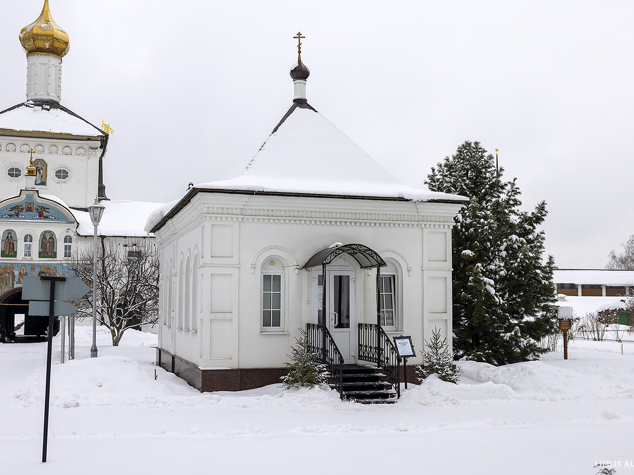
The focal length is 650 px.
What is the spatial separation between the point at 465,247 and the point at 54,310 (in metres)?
13.9

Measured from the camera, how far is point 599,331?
3501 centimetres

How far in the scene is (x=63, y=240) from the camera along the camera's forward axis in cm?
3958

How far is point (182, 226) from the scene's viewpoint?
16.6 meters

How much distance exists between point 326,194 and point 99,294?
24339 mm

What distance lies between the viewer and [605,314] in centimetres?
4355

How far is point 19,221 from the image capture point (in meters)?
38.9

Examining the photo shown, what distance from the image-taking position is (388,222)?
49.7 feet

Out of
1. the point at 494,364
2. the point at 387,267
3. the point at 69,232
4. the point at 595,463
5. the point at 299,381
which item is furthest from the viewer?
the point at 69,232

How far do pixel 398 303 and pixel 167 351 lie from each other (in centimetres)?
728

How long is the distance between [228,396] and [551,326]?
36.2 feet

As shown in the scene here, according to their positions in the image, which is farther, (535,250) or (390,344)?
(535,250)

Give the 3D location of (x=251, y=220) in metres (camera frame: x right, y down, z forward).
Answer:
(-1.43, -0.38, 14.23)

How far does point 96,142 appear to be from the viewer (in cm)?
4346

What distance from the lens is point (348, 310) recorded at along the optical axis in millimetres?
14775

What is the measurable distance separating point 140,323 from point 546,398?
25.9 m

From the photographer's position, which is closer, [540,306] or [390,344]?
[390,344]

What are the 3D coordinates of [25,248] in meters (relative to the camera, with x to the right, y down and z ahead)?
(-17.45, 0.66, 38.98)

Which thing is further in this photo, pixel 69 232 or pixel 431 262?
pixel 69 232

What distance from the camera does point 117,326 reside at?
3121 cm

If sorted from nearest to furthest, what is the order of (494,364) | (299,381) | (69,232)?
(299,381), (494,364), (69,232)

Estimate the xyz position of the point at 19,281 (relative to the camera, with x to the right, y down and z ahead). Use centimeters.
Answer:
(-1772, 264, 3883)

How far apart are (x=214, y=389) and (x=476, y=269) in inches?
336
